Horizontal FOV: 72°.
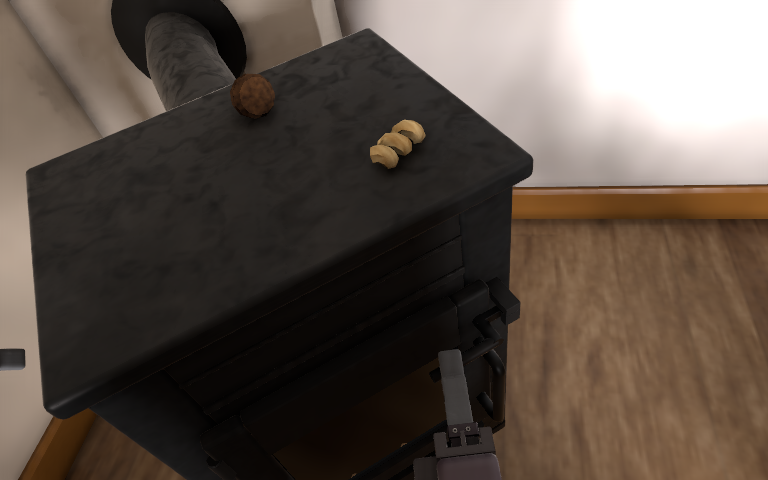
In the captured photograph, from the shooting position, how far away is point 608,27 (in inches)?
38.49

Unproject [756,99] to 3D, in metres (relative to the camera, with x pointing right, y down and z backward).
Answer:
(0.733, -0.277, -1.042)

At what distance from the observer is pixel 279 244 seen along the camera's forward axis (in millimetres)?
422

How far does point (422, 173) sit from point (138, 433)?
0.320 m

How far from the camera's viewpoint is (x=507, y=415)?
104.4 centimetres

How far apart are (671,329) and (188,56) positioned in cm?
105.6

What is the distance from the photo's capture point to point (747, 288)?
114.2cm

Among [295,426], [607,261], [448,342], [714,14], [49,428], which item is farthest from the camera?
[607,261]

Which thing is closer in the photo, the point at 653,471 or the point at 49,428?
the point at 653,471

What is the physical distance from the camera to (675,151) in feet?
3.813

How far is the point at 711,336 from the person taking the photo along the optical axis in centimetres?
108.4

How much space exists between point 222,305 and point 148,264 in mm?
87

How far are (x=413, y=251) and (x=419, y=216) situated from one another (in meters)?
0.051

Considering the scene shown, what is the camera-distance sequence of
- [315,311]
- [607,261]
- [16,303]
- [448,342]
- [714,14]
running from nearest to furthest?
[315,311] → [448,342] → [714,14] → [16,303] → [607,261]

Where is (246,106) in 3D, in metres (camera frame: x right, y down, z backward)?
(-0.135, -0.132, -0.522)

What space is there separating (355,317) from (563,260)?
90.6 centimetres

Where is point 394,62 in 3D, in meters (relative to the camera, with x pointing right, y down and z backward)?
(0.011, -0.192, -0.573)

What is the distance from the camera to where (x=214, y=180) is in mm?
488

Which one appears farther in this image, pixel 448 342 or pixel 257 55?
pixel 257 55

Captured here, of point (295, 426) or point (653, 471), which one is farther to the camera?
point (653, 471)

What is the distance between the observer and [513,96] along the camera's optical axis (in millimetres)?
1117

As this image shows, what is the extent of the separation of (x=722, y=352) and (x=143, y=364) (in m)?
1.097

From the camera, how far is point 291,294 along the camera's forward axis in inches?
15.86
